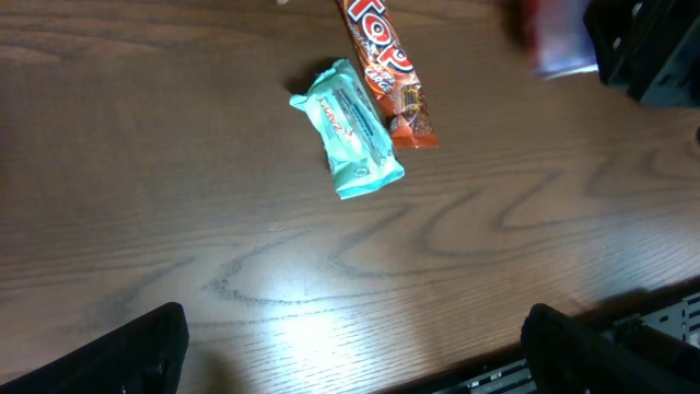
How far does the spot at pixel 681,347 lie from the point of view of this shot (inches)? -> Approximately 15.5 inches.
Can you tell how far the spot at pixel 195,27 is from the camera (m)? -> It's 0.307 meters away.
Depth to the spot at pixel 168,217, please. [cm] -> Approximately 31.8 centimeters.
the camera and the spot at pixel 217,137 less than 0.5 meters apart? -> Yes
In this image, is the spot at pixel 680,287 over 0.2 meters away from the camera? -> Yes
